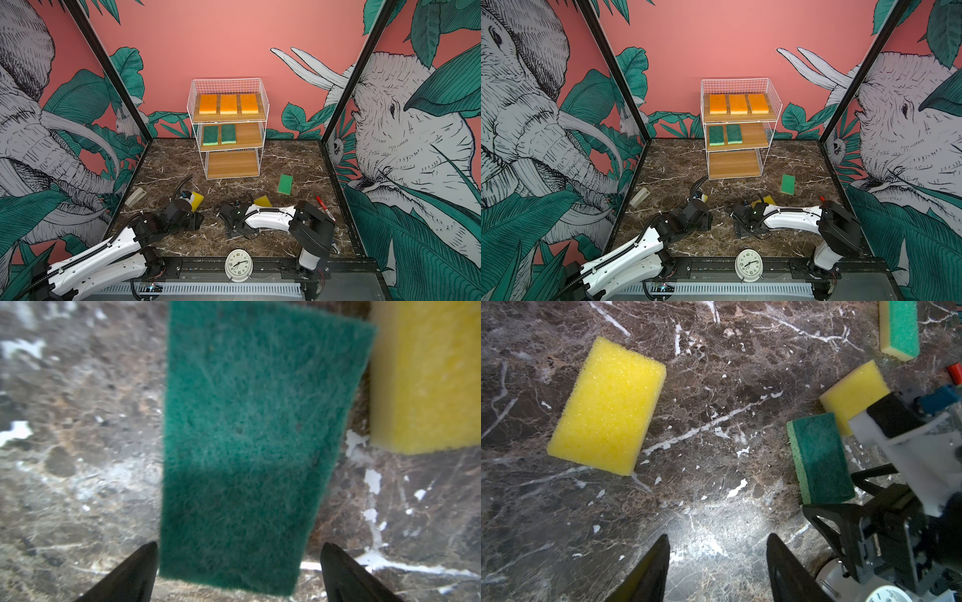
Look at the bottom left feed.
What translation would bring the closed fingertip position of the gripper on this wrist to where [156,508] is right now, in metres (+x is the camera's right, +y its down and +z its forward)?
(-0.047, -0.023, 0.004)

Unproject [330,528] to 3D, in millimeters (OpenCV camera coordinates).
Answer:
(54, 40, 100)

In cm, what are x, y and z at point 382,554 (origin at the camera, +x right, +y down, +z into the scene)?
(9.0, 5.7, 10.5)

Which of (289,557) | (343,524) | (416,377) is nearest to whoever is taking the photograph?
(416,377)

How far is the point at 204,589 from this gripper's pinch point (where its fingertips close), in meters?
0.046

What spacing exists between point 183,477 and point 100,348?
0.066 metres

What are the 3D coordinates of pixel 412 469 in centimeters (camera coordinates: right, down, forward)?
(9.2, 0.6, 8.9)

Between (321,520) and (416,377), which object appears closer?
(416,377)

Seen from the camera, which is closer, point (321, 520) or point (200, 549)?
point (200, 549)

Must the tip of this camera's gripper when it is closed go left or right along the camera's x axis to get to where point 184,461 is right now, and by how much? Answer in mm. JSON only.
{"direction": "left", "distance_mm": 21}

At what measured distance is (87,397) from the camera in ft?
0.266

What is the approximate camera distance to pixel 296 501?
0.071 metres

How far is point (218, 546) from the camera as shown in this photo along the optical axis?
78 mm

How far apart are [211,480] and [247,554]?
0.122ft

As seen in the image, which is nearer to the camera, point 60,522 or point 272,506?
point 272,506

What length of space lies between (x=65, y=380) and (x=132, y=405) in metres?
0.031

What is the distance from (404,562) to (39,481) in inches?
8.75

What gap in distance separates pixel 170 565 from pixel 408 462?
13.0 cm

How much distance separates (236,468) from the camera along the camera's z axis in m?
0.067

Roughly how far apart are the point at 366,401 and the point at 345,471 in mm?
33

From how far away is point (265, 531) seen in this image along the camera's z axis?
75 mm

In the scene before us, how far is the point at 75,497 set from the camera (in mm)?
97

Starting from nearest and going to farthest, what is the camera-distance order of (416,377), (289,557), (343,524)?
1. (416,377)
2. (289,557)
3. (343,524)

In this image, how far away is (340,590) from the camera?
0.262 ft

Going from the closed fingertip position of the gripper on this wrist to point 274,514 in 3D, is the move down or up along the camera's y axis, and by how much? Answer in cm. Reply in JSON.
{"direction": "up", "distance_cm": 2.7}

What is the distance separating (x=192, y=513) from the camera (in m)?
0.074

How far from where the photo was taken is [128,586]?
0.227 feet
